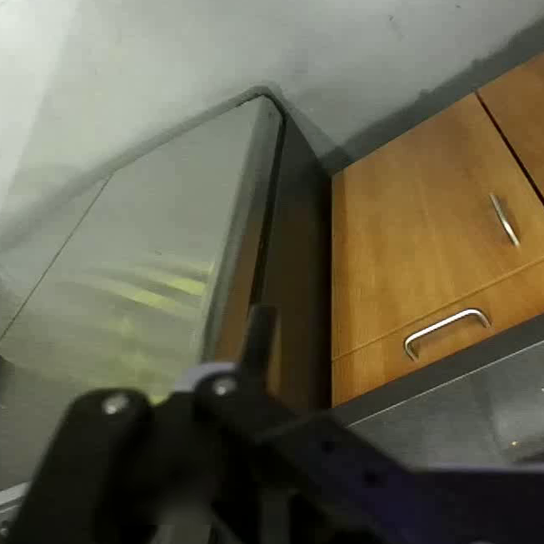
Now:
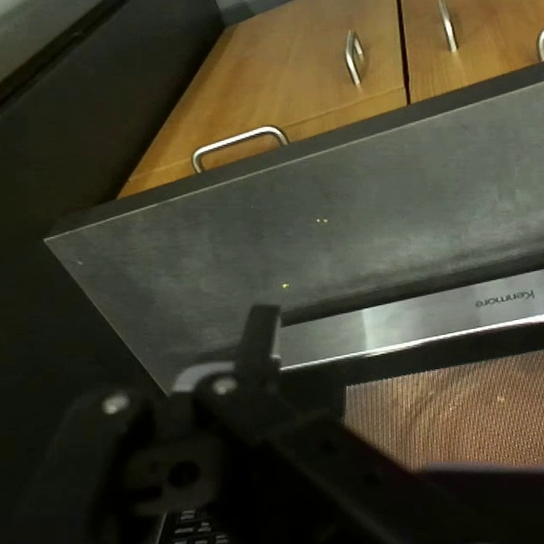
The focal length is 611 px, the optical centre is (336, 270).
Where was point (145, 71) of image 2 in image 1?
[305, 251]
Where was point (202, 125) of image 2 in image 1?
[374, 296]
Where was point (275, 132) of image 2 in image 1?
[475, 312]
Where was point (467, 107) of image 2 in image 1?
out of view
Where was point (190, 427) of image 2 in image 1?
on the gripper
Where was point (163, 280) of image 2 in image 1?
[407, 455]
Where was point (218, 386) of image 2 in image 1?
on the gripper
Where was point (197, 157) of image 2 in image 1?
[407, 344]
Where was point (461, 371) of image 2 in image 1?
out of view
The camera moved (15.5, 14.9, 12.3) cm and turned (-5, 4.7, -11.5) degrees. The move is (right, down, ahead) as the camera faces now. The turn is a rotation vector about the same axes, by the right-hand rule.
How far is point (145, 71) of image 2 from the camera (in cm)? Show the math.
Match in image 1: (305, 251)
Lens distortion: small
With the camera's turn undone = (305, 251) rotated by (5, -4.7, 11.5) degrees = (264, 186)
Disparity in x = 264 - 145 = 119 px
Pixels from centre = 264 - 336 = -72 px
Depth = (focal length * move right - pixels from centre * move ahead) / disparity = (611 * 15.5 - (-72) * 12.3) / 119 = (9470.5 - (-885.6)) / 119 = 10356.1 / 119 = 87.0 cm
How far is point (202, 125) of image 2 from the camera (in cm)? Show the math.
Match in image 1: (374, 296)
Lens distortion: small
With the camera's turn undone = (374, 296) rotated by (5, -4.7, 11.5) degrees = (324, 245)
Disparity in x = 324 - 202 = 122 px
Pixels from centre = 324 - 336 = -12 px
Depth = (focal length * move right - pixels from centre * move ahead) / disparity = (611 * 15.5 - (-12) * 12.3) / 122 = (9470.5 - (-147.6)) / 122 = 9618.1 / 122 = 78.8 cm
